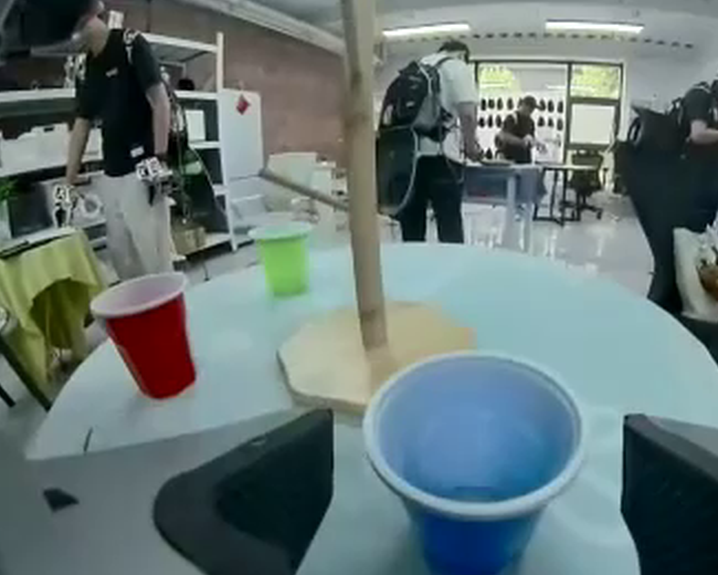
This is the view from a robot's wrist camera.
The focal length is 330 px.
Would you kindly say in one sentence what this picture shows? The picture shows a gripper's view of coloured cups and a wooden stand on a round table, with people working in the room behind.
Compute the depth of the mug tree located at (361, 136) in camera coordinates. about 21.9 centimeters
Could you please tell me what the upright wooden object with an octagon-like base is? It is a wooden stand with a post and a peg, like a mug tree.
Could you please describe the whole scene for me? A gripper is positioned over a round, pale table that holds a few colourful cups and a wooden stand with an upright post. Behind the table is a bright indoor workspace with shelves, desks and several people. Some of the people are wearing backpacks.
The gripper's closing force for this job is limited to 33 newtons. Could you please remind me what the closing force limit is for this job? 33 newtons.
